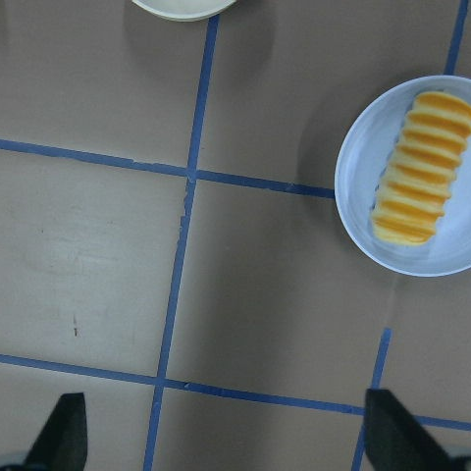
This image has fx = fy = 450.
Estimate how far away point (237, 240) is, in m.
0.49
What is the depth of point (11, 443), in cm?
53.7
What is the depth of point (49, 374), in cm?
52.2
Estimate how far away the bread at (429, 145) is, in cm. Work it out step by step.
Actual size ~ 15.0 cm
Opposite edges: (395, 243), (448, 93)
Size in pixels = sqrt((448 - 395)**2 + (243 - 93)**2) = 159 px
Depth = focal length * actual size / size in pixels = 450 * 15.0 / 159 = 42.5 cm
